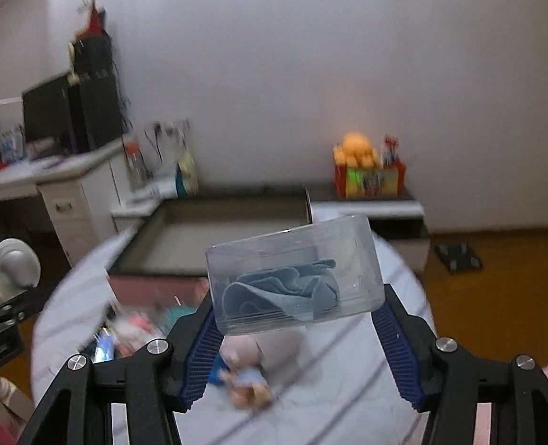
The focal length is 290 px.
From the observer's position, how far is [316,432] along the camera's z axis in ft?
0.666

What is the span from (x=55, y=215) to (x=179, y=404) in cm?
145.8

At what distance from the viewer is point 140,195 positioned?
1383 mm

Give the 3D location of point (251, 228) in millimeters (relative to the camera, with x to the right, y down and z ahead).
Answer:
(-40, 10, 516)

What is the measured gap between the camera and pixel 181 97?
135.1 cm

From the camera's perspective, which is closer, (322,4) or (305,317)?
(305,317)

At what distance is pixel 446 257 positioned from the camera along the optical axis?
1.443 m

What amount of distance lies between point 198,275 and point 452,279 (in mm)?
1431

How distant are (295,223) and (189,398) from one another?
0.460 metres

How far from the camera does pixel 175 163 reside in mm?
1511

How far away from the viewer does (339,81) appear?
1.265 metres

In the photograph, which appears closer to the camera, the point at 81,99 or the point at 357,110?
the point at 81,99

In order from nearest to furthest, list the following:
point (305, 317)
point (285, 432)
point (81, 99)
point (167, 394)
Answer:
1. point (167, 394)
2. point (305, 317)
3. point (285, 432)
4. point (81, 99)

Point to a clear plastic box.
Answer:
[296, 278]

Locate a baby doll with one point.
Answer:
(249, 380)

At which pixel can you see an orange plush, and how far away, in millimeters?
(358, 148), 1227 millimeters

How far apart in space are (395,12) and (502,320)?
1575 millimetres

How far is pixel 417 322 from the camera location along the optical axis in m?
0.083

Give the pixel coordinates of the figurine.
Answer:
[7,271]

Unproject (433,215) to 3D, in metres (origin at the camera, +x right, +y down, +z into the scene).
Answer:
(0.945, -0.040, 1.564)

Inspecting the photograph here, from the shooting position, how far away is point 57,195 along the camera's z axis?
1053 mm
